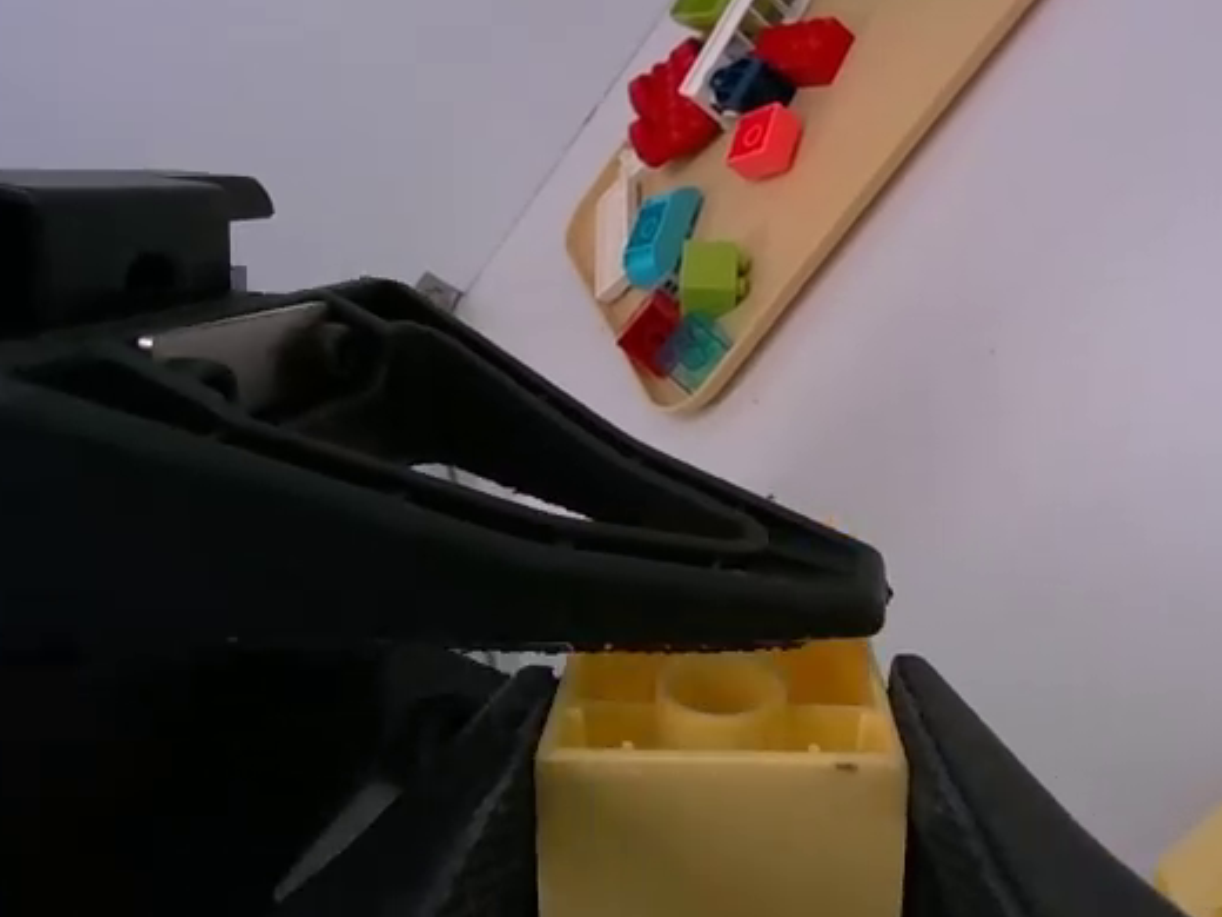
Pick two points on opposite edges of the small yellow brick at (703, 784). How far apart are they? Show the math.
True size ~ 3.0 cm
Edges: (536, 784), (905, 784)
Size in pixels = 905 - 536 = 369 px
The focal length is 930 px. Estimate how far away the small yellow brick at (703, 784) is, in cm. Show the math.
Depth = focal length * true size / size in pixels = 930 * 3.0 / 369 = 7.6 cm
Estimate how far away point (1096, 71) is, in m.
0.372
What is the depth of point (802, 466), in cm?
40.1
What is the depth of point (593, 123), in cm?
74.8
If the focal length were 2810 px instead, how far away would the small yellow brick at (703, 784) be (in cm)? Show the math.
Depth = focal length * true size / size in pixels = 2810 * 3.0 / 369 = 22.8 cm
